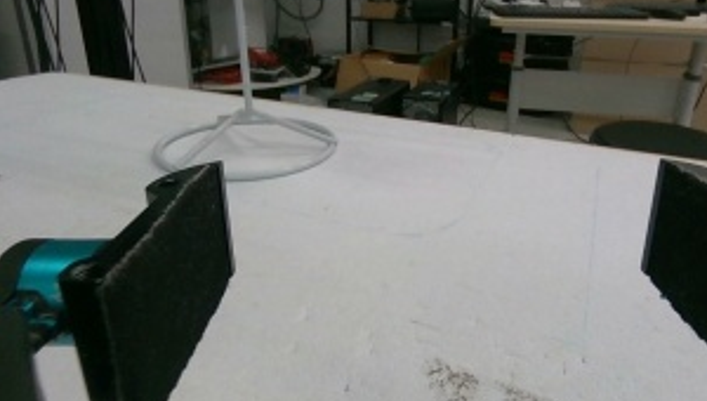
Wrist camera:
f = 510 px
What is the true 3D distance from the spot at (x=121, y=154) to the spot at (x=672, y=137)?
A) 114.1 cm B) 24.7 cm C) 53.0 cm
A
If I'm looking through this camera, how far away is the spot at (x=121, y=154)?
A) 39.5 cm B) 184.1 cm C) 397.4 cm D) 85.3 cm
A
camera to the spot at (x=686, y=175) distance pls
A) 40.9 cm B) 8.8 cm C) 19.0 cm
B
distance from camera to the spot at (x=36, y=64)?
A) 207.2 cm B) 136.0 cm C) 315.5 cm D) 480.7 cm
A
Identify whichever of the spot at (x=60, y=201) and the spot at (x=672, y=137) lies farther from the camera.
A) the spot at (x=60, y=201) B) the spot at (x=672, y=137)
B
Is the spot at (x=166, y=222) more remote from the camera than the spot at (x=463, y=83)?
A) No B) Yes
A
